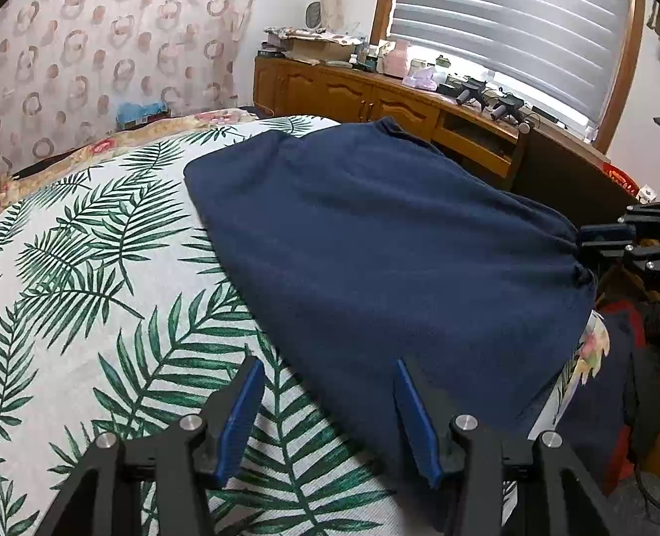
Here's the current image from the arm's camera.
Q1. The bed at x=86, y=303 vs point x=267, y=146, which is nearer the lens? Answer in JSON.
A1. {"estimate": "bed at x=86, y=303"}

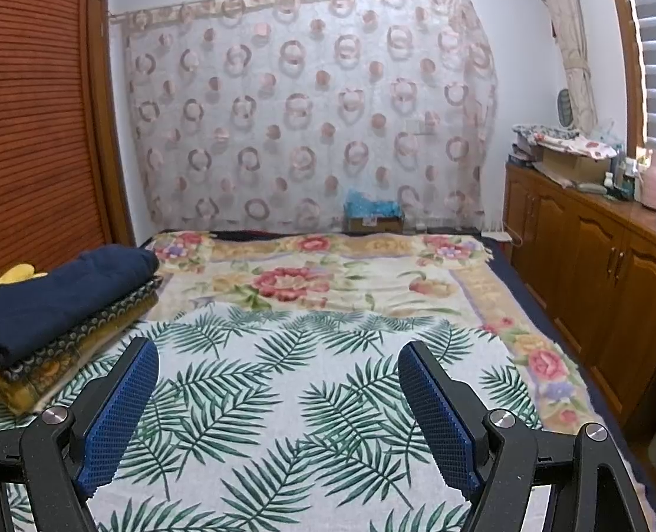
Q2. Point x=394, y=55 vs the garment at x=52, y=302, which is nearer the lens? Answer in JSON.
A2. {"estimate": "garment at x=52, y=302"}

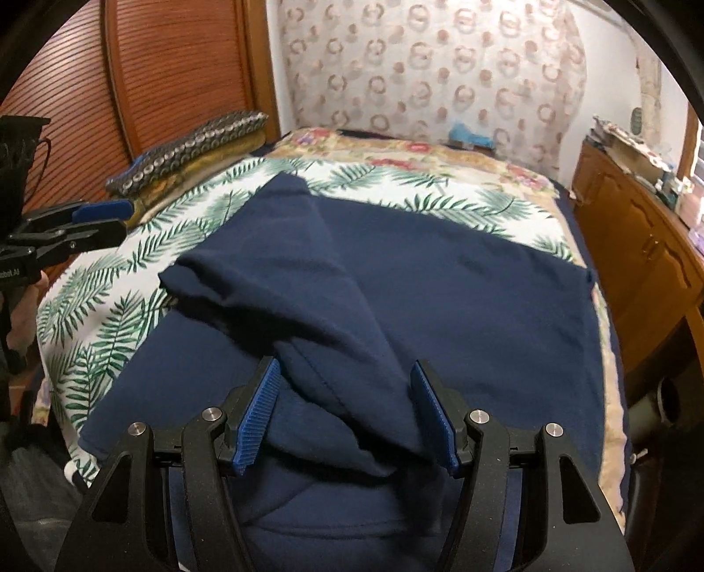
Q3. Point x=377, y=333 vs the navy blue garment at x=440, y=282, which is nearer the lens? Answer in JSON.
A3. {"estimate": "point x=377, y=333"}

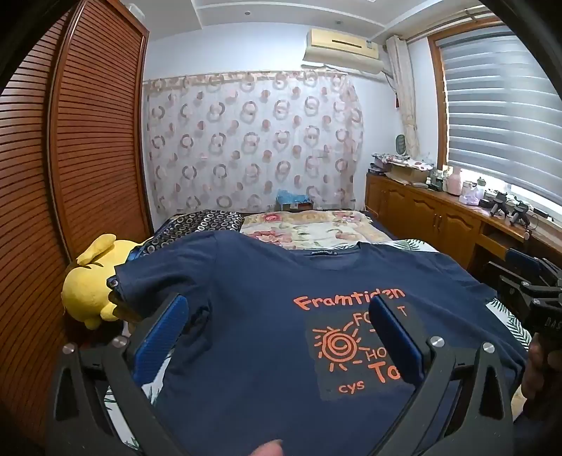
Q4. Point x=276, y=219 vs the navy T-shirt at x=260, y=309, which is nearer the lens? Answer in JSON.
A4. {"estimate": "navy T-shirt at x=260, y=309"}

